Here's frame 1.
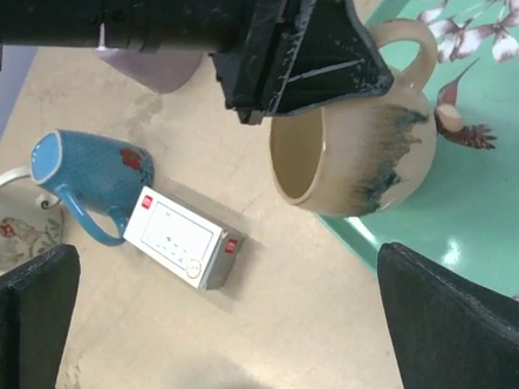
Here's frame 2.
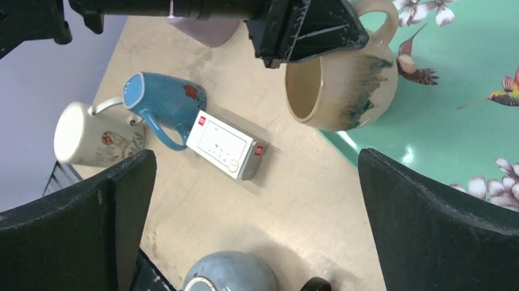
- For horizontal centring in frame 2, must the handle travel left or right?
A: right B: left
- B
